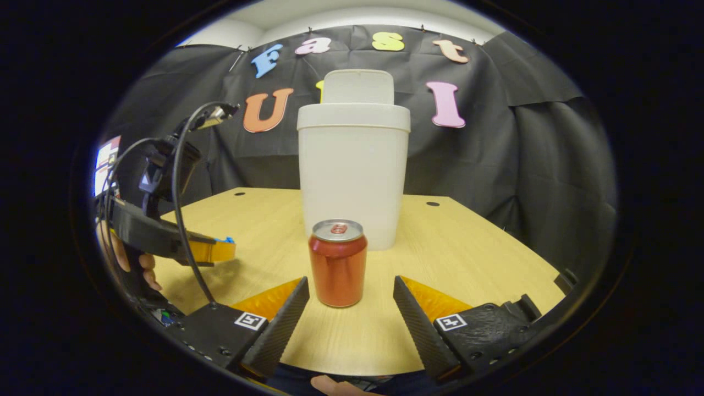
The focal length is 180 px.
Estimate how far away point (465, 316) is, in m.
0.061
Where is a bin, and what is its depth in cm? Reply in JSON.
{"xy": [353, 170], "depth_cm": 28.7}
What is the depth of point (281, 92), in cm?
72.6
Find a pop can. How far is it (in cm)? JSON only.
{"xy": [337, 263], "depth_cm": 16.4}
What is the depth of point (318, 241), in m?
0.170
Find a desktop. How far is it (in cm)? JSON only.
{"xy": [467, 258], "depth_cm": 28.6}
